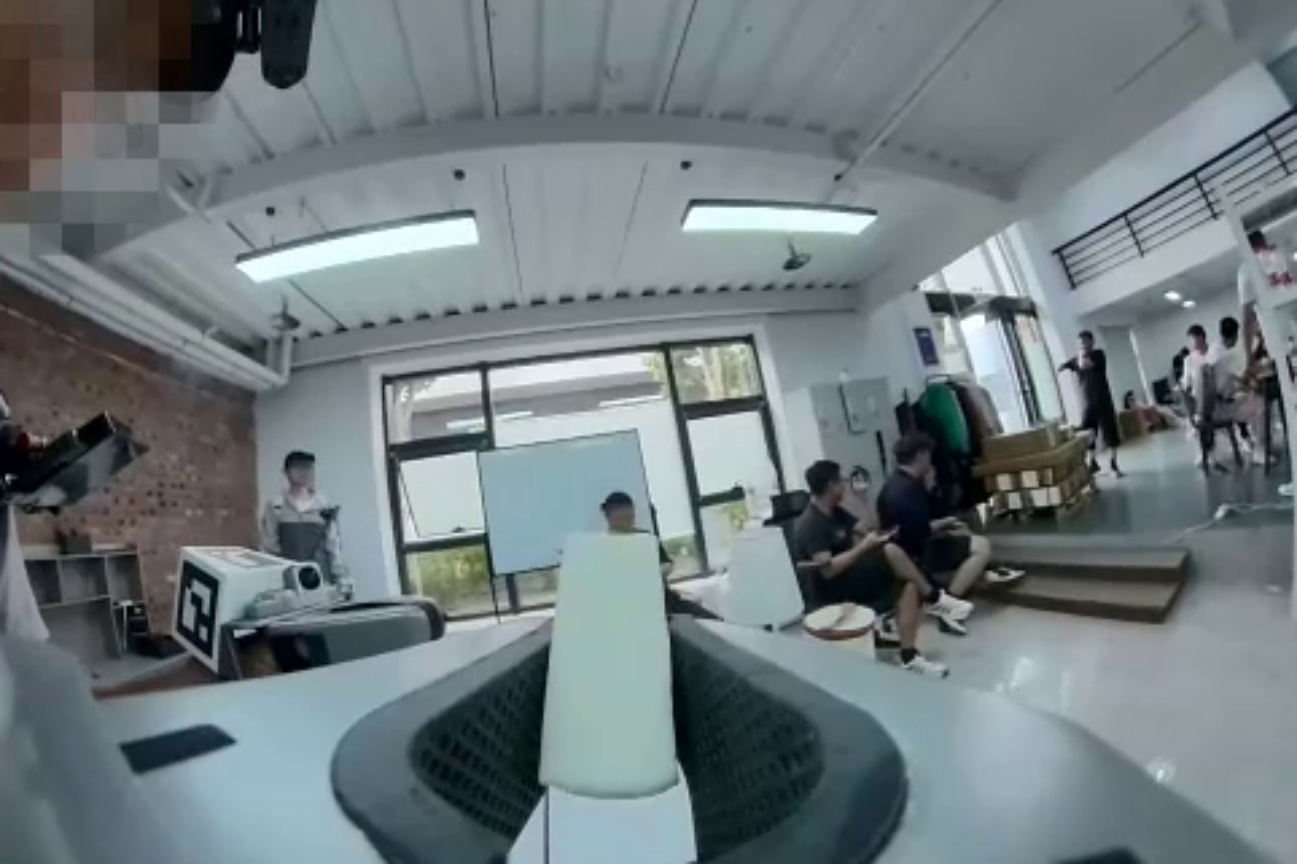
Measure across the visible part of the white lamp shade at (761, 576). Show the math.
True size ≈ 13.6 cm
Edge pixels: (727, 576), (795, 576)
Size in pixels = 795 - 727 = 68 px
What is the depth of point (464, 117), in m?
1.439
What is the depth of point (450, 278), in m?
2.653
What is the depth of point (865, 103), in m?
1.561
